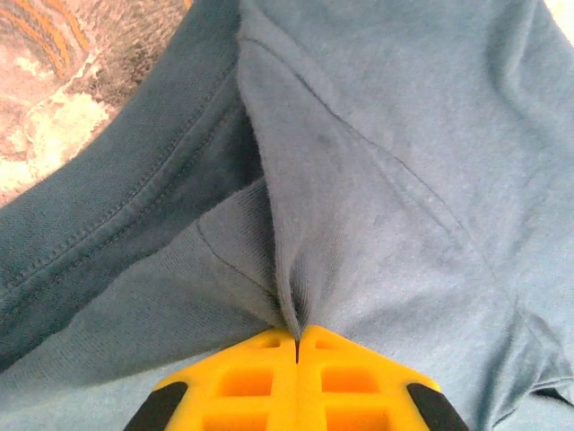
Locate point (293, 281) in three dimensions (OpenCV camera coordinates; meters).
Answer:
(0.001, 0.017, 0.091)

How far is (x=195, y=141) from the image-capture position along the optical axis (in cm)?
10.0

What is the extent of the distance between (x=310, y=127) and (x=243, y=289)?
5.0cm

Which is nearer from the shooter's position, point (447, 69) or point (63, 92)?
point (63, 92)

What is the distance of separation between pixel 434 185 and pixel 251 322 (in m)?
0.087

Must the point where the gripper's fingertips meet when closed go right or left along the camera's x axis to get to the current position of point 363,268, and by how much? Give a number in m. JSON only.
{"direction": "right", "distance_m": 0.024}

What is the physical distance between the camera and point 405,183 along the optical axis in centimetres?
12.8

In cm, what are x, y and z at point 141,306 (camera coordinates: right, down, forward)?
(-3.9, 2.4, 9.1)

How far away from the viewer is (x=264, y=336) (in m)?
0.082

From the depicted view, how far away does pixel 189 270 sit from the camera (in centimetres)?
9.1

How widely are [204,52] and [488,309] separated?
15.6 centimetres

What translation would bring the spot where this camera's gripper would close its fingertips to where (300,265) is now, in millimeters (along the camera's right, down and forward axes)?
(1, -22, 1)

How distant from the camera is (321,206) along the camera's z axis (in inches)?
4.15

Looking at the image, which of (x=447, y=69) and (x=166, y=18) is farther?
(x=447, y=69)

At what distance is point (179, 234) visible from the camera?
9.1 cm

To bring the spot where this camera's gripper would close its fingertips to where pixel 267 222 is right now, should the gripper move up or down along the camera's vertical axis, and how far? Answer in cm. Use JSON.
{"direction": "up", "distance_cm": 3.3}

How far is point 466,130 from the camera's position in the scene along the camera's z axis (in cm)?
13.3

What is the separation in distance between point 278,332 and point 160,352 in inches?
1.39

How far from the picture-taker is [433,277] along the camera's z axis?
0.140 meters

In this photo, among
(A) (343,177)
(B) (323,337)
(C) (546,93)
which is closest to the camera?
(B) (323,337)

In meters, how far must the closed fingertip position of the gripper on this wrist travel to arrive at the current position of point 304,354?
0.020

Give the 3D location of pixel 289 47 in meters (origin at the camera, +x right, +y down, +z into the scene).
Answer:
(-0.001, -0.049, 0.102)

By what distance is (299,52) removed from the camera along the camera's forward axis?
0.104m

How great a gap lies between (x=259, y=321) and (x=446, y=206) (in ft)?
0.291

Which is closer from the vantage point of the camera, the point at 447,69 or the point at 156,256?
the point at 156,256

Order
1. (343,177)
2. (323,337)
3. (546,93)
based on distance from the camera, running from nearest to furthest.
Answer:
(323,337)
(343,177)
(546,93)

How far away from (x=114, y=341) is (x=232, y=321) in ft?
0.102
